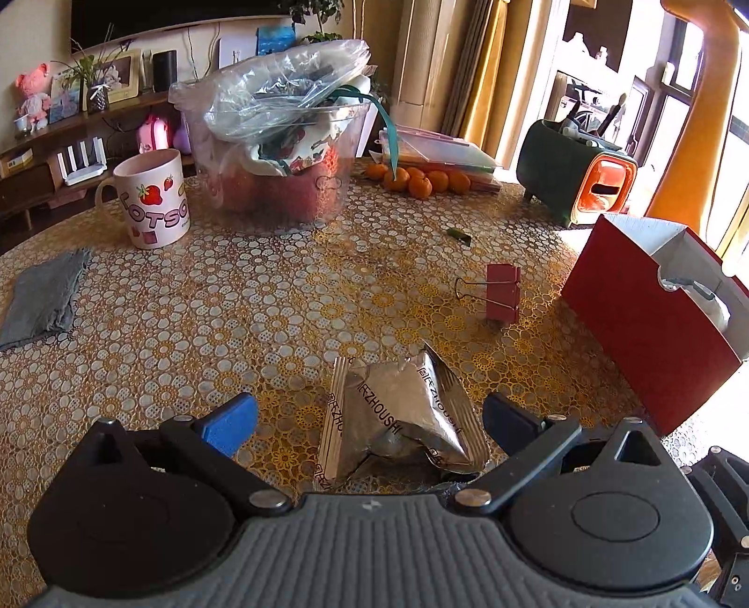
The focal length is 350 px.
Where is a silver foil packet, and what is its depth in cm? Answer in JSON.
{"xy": [404, 410], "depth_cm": 18.6}
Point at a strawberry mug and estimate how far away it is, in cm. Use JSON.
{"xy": [149, 182], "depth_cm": 28.7}
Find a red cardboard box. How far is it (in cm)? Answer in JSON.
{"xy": [622, 243], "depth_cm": 26.7}
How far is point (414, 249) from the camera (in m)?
0.387
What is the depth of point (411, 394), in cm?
19.1
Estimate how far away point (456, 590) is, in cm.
3.8
